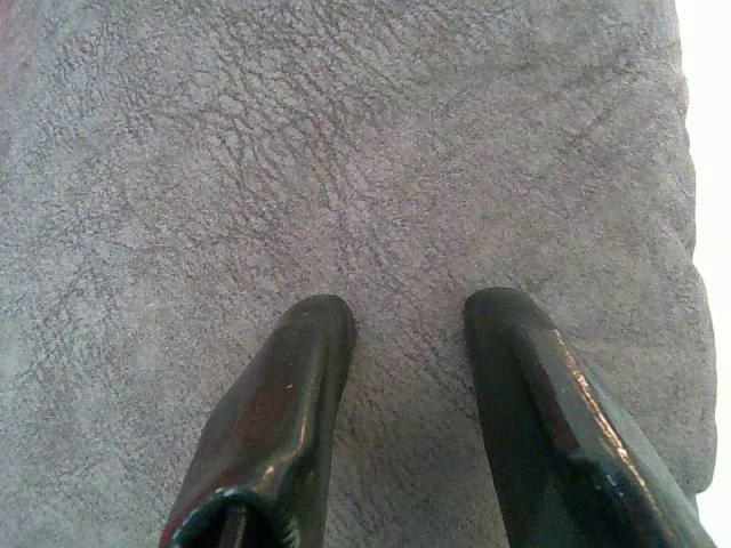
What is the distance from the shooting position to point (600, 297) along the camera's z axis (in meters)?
0.107

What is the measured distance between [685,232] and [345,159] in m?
0.081

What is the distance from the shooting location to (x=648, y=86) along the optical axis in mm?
105

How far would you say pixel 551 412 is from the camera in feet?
0.200

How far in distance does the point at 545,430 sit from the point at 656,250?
0.068m

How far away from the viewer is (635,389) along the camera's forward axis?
0.103 metres

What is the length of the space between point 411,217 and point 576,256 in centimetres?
3.9

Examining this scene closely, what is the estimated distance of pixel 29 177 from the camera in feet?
0.384

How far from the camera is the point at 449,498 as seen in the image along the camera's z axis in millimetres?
101

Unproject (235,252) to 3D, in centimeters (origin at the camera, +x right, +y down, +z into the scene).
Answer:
(-3.1, -0.4, 11.1)

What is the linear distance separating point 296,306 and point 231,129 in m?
0.049

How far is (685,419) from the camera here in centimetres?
10.3

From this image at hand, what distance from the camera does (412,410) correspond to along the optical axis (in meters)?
0.102

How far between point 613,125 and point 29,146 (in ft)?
0.468

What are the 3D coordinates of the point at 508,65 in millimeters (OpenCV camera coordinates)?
(33, -48, 108)

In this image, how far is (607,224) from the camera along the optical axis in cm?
10.7

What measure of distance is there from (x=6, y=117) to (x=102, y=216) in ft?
0.121

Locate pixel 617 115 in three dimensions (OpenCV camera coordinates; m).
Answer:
(0.057, -0.035, 0.105)
